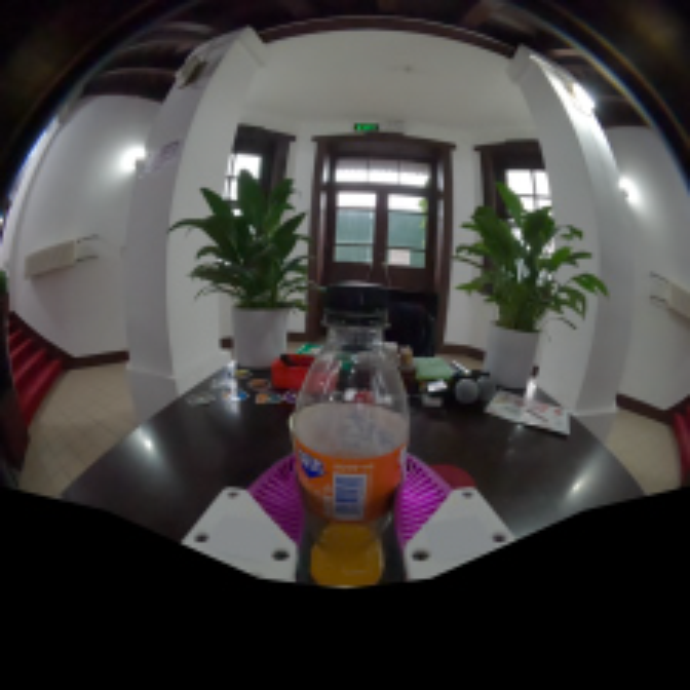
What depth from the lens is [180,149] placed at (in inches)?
34.34

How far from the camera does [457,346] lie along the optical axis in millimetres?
3396

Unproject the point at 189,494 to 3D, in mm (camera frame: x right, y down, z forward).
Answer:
(-193, 185, 247)

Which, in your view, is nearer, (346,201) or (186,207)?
(186,207)

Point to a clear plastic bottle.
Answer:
[349,451]

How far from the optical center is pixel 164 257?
3.365 ft

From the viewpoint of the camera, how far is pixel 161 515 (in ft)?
0.645

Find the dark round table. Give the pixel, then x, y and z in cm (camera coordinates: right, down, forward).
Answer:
[155, 463], at (-27.3, 17.2, 28.0)

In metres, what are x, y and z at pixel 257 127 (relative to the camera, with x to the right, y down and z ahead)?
(-1.160, -2.794, 2.462)

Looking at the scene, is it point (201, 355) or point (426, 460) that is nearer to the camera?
point (426, 460)

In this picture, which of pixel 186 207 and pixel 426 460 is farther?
pixel 186 207

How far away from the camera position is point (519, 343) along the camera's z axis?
58.5 cm

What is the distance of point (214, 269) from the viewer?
567mm

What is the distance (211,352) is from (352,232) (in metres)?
2.769

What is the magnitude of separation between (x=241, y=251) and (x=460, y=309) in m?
3.208

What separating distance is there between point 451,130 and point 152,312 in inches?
157.06

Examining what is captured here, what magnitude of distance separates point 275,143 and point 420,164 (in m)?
2.116

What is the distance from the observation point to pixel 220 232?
51.6cm

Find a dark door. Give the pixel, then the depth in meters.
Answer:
(383,223), 3.479 meters

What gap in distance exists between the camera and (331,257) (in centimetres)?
369.5
